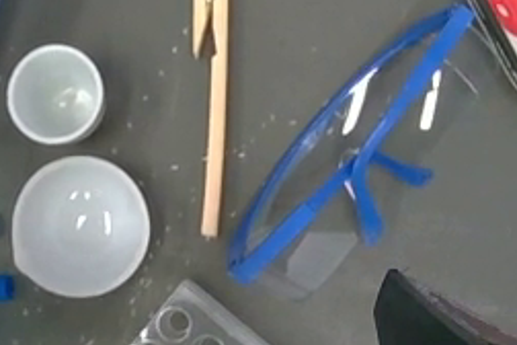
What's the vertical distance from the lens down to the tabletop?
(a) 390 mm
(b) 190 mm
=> a
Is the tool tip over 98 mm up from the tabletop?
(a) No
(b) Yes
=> b
